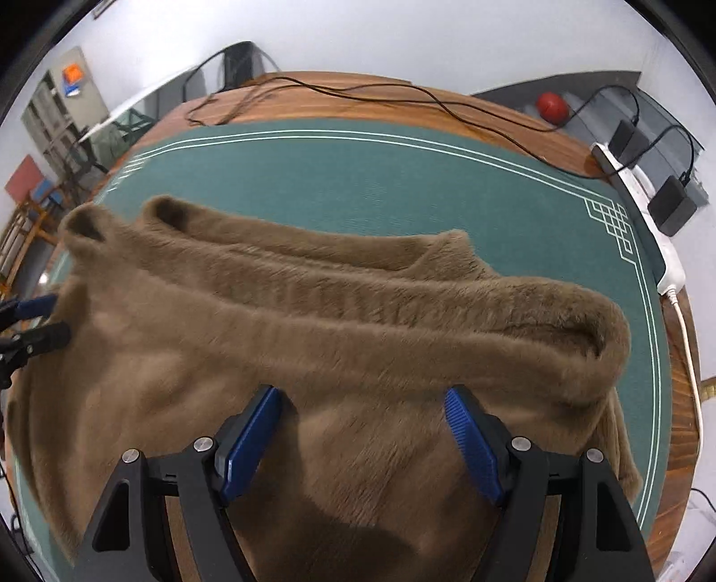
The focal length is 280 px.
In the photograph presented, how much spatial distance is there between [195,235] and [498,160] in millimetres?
284

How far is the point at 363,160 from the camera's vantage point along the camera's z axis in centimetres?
22.2

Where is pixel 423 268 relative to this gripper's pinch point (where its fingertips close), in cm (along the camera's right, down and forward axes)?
(2.9, -6.0, 0.5)

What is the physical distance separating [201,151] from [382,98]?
0.247m

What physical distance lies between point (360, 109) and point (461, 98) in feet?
0.529

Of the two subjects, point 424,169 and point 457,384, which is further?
point 424,169

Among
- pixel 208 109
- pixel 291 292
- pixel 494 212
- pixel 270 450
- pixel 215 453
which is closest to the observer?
pixel 215 453

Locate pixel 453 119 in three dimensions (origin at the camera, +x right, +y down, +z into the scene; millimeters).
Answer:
(112, -243, 264)

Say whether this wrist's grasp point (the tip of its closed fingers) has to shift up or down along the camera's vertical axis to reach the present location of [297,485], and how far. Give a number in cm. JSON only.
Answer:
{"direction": "down", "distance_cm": 3.2}

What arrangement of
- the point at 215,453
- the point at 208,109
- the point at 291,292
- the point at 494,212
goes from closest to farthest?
the point at 215,453 < the point at 291,292 < the point at 494,212 < the point at 208,109

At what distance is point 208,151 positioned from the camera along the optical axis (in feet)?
0.831

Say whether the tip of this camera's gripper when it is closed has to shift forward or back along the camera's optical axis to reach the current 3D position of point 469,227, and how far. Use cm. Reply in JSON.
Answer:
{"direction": "forward", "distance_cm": 5.9}

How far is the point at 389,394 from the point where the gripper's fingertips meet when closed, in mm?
22

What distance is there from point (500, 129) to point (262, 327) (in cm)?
35.4

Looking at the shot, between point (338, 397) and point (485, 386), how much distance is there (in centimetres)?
6.4

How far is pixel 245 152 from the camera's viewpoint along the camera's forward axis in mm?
242

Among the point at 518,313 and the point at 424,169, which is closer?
the point at 518,313

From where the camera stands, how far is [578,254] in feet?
0.588

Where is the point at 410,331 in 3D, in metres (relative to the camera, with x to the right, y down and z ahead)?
(0.020, 0.006, 0.116)

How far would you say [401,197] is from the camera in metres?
0.201

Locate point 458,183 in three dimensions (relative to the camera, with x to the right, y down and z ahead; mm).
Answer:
(82, -114, 208)

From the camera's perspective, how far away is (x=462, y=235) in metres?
0.133

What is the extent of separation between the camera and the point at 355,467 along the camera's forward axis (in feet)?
0.319

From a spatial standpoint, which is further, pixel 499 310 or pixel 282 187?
pixel 282 187

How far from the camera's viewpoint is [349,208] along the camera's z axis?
0.197 meters

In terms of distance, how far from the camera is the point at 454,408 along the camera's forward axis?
10.0 centimetres

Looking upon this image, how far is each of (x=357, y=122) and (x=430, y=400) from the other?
291 mm
